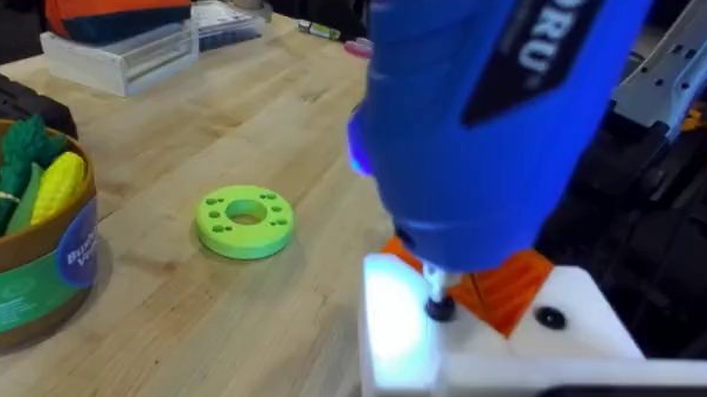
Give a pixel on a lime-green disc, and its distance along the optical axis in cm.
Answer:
(243,221), 40.3 cm

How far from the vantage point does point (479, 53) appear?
8.6 centimetres

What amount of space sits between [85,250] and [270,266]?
141 mm

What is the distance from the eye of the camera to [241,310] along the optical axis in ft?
1.07

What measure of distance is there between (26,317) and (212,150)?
0.903 feet

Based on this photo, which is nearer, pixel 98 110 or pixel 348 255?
pixel 348 255

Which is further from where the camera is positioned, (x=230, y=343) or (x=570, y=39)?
(x=230, y=343)

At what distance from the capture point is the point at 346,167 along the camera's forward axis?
0.52 metres

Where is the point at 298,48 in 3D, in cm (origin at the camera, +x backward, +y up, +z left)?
(-83.5, 29.3, 10.7)

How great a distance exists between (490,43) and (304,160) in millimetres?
439

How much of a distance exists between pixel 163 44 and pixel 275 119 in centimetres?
20.2

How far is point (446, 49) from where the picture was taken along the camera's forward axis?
0.289 ft

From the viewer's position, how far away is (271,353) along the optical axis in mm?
302

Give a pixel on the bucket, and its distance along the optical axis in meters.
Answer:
(33, 284), 0.242 meters

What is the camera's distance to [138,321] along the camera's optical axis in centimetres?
30.1

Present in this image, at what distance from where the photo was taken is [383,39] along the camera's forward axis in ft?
0.32

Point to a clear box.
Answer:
(127, 46)

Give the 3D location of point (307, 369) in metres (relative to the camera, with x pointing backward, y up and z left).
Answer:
(-0.298, -0.121, 0.032)

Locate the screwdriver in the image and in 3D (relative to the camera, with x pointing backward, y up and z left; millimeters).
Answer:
(487, 110), at (-90, 18, -28)

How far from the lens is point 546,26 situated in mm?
82

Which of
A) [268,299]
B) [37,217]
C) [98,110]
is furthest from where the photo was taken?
[98,110]
